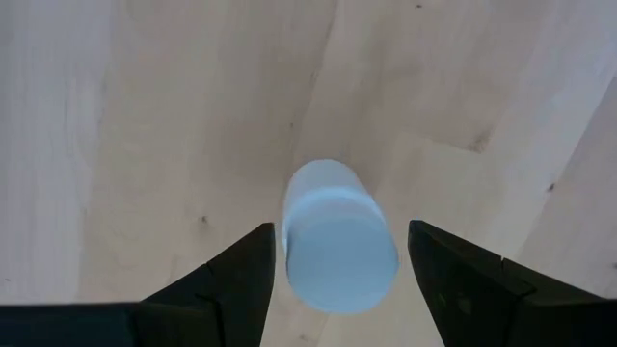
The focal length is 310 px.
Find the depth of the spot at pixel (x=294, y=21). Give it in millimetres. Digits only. 132
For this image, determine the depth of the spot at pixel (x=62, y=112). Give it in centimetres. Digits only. 13.9
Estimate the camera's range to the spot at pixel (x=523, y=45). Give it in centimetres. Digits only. 14.1
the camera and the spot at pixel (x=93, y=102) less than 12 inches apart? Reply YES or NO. YES
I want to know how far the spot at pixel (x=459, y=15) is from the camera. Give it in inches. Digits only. 5.3
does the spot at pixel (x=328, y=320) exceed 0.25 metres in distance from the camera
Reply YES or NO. NO
